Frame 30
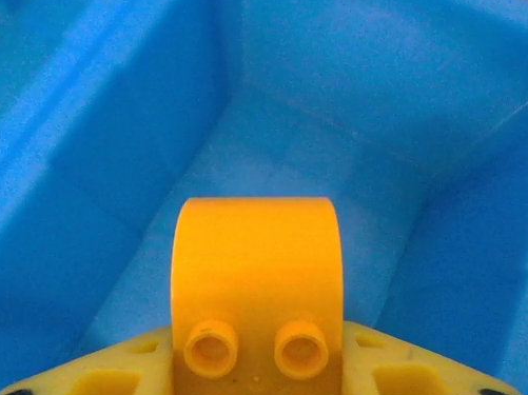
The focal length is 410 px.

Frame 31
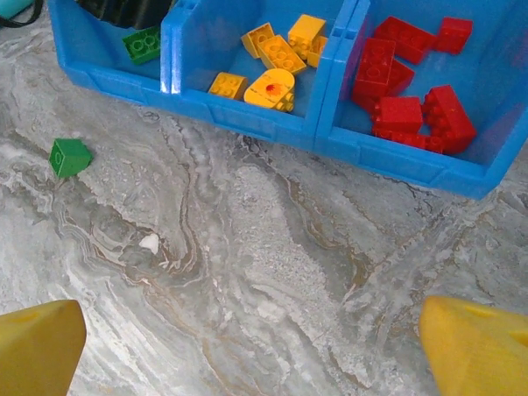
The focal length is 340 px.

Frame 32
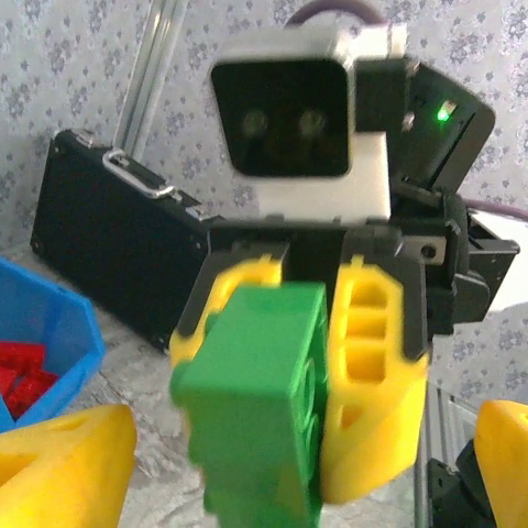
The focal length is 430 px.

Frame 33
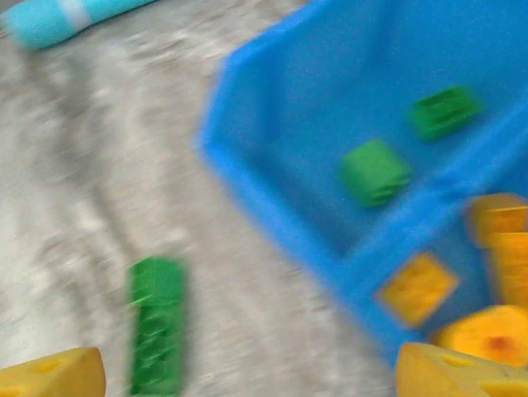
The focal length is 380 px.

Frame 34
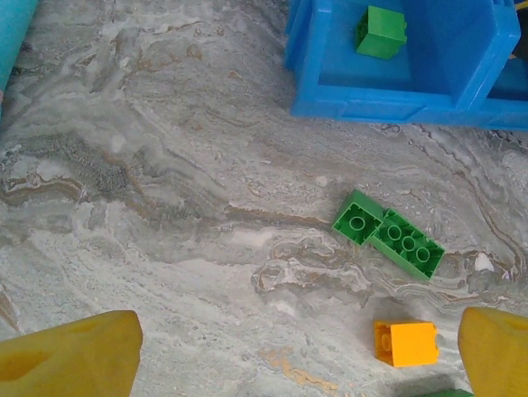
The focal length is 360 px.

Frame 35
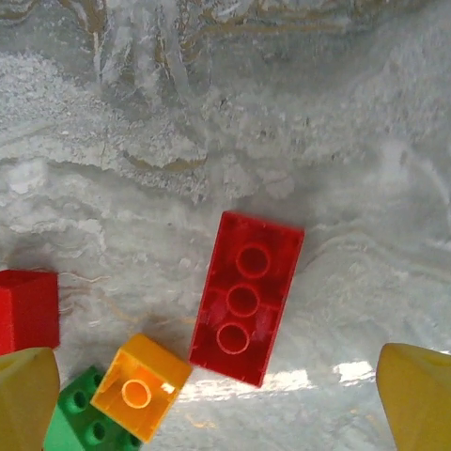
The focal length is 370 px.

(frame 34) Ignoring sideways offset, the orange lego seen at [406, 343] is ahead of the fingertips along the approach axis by 13.2 cm.
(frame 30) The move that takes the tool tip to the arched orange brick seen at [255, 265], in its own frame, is 0.0 cm left, 2.8 cm up and 0.8 cm back.
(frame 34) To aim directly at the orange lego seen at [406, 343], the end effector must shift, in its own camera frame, down.
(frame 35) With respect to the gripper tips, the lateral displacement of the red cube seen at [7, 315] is 8.9 cm left.
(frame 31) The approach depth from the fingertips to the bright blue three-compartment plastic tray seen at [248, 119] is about 26.1 cm.
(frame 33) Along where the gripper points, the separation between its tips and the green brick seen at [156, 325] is 14.1 cm.
